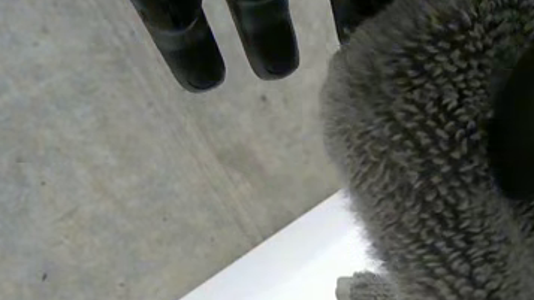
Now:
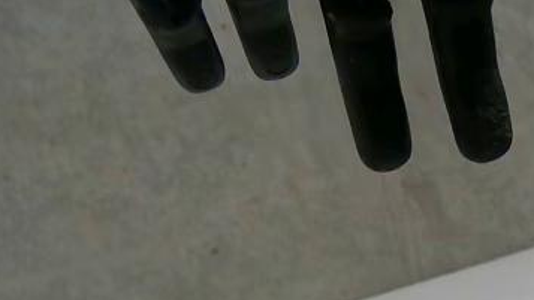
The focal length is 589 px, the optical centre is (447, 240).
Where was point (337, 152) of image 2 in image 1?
[139, 144]
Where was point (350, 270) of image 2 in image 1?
[193, 252]
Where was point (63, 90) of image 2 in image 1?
out of view
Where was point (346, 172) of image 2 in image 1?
[155, 160]
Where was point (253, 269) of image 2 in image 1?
[93, 281]
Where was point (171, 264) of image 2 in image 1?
out of view
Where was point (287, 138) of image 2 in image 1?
[81, 143]
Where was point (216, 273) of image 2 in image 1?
[55, 298]
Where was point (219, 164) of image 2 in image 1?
[16, 190]
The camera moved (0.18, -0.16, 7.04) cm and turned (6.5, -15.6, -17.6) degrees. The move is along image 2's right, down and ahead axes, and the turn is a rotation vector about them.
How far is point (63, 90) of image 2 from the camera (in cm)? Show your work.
In image 1: out of view, so can't triangulate
Depth ≈ 56.0 cm
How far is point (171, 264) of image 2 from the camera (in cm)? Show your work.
In image 1: out of view, so can't triangulate
Depth ≈ 61.3 cm
